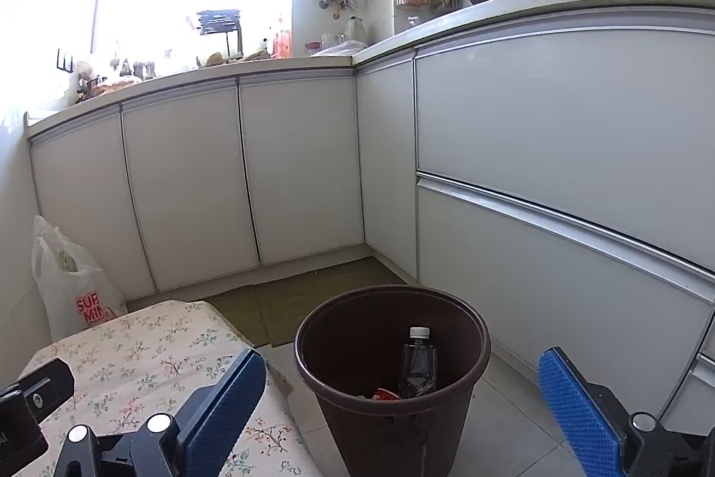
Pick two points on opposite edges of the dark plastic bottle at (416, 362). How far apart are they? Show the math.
Actual size ≈ 5.5 cm
Edge pixels: (402, 362), (436, 362)
Size in pixels = 436 - 402 = 34 px
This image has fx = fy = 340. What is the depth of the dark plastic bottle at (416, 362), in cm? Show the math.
Depth = focal length × actual size / size in pixels = 340 × 5.5 / 34 = 55.0 cm
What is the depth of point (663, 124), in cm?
30.0
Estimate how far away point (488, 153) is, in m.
0.606
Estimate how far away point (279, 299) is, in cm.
108.4
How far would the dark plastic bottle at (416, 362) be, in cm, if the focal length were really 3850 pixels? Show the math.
Depth = focal length × actual size / size in pixels = 3850 × 5.5 / 34 = 622.8 cm
